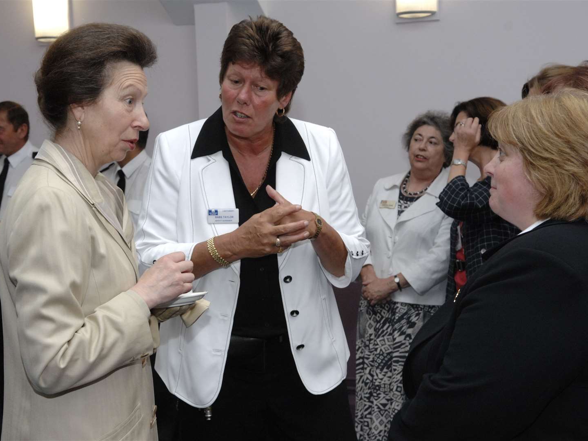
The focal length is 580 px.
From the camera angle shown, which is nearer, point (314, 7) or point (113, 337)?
point (113, 337)

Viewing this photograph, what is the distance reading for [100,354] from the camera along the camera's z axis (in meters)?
1.20

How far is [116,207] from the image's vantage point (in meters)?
1.53

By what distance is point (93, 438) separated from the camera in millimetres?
1279

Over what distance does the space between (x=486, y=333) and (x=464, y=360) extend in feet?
0.24

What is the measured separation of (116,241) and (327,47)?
3.78 m

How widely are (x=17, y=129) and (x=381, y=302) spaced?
9.30ft

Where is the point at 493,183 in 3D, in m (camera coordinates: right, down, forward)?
(0.47, -0.09, 1.37)

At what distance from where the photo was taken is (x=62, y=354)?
116cm

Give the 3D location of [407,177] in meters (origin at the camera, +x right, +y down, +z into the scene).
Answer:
(0.67, -0.25, 3.41)

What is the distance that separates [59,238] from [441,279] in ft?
7.31

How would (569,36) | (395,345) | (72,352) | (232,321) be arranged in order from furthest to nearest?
(569,36) > (395,345) > (232,321) > (72,352)

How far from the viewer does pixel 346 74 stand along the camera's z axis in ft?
15.7

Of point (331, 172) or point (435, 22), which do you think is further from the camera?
point (435, 22)

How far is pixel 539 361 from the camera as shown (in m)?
1.10

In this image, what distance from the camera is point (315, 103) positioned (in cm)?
488

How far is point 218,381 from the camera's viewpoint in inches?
69.0

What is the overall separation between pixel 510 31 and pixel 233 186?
3.49m

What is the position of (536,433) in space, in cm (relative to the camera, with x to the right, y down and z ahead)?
(49, 43, 117)

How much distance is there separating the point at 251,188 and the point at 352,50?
10.5 ft

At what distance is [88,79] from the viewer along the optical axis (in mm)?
1352

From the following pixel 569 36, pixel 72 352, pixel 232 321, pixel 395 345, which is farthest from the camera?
pixel 569 36
